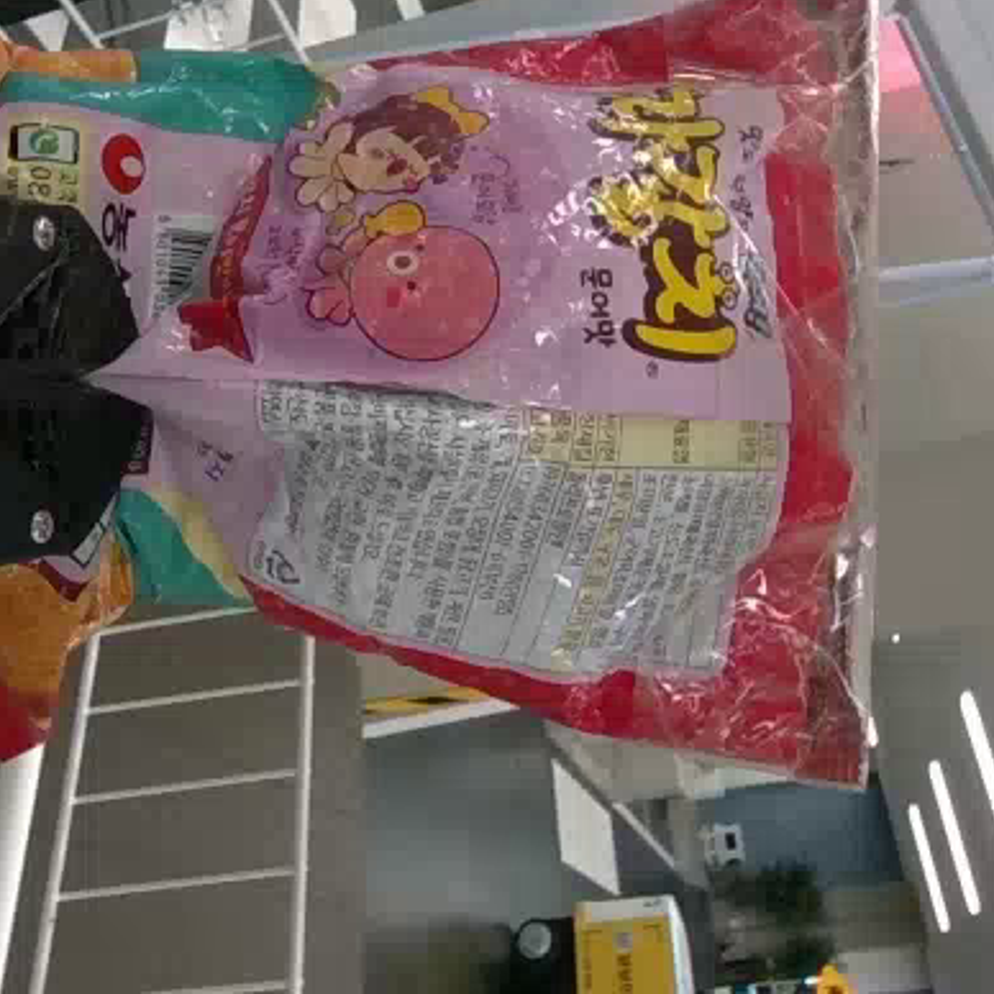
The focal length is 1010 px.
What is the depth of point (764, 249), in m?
0.187
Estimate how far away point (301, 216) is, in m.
0.181
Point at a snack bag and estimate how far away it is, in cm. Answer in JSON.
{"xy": [500, 367], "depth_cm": 16.6}
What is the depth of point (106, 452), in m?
0.161
